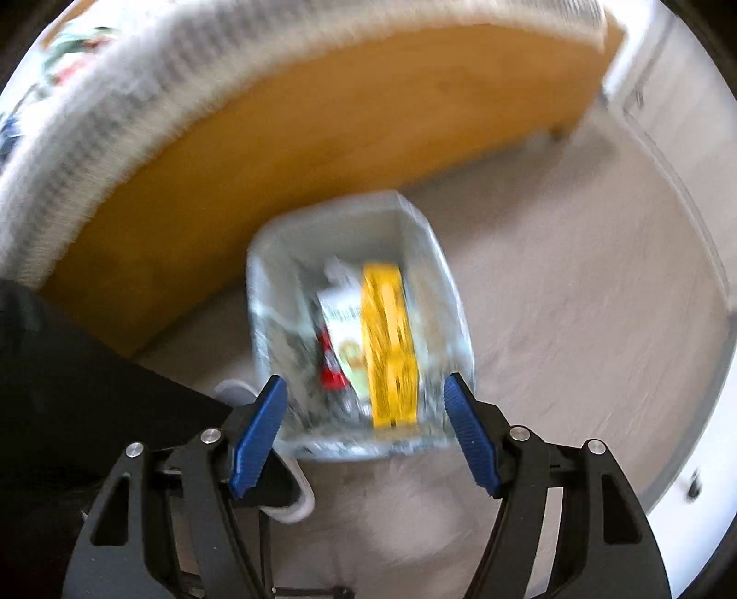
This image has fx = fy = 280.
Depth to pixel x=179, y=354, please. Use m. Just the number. 0.463
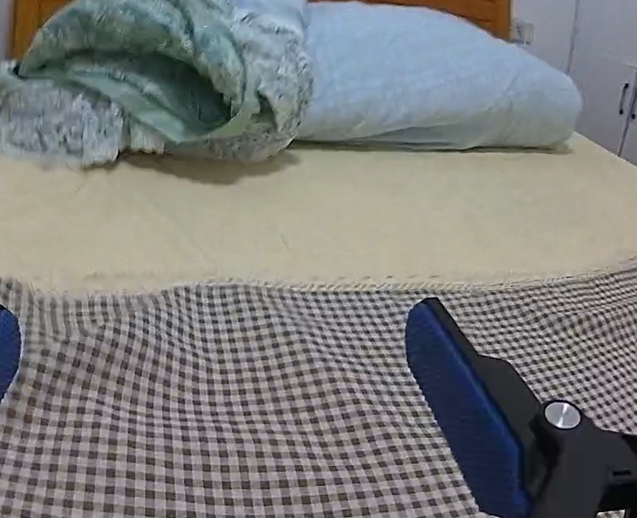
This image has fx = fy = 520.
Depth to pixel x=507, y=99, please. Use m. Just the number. 1.115
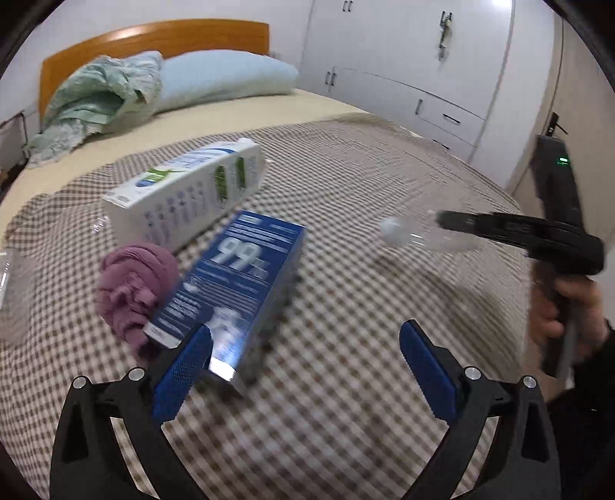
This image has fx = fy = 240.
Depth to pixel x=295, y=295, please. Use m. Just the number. 0.221
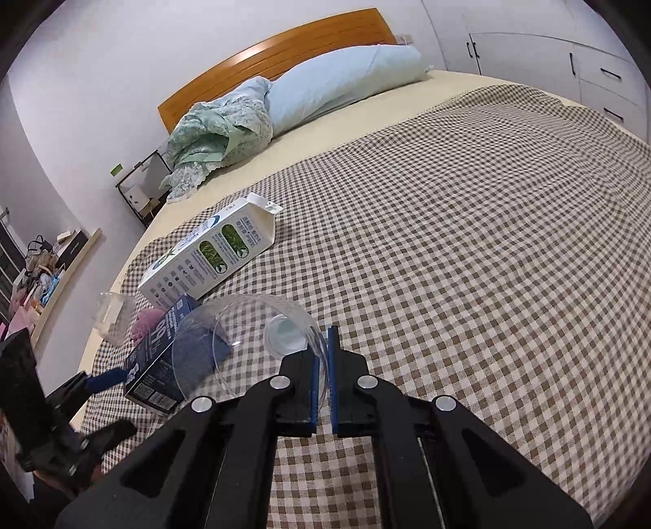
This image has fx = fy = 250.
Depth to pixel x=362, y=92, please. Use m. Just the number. 0.896
